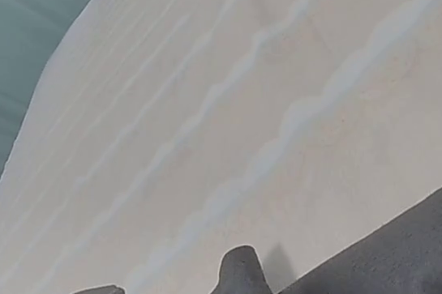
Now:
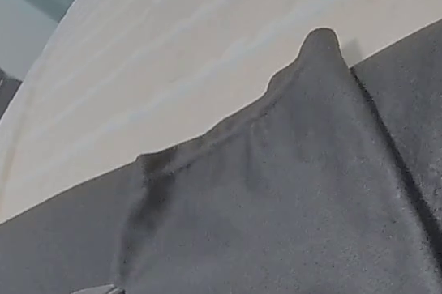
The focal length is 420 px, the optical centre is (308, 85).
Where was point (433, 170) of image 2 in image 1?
out of view
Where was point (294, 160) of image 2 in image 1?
out of view
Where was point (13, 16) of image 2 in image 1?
out of view
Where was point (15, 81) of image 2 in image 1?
out of view
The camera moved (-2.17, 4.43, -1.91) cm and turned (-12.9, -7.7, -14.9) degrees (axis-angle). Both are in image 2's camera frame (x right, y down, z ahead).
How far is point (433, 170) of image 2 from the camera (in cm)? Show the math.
Same point in image 1: out of view, so can't triangulate
Depth by eye ≈ 12.0 cm
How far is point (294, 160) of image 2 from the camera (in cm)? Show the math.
Same point in image 1: out of view, so can't triangulate
Depth by eye ≈ 16.1 cm
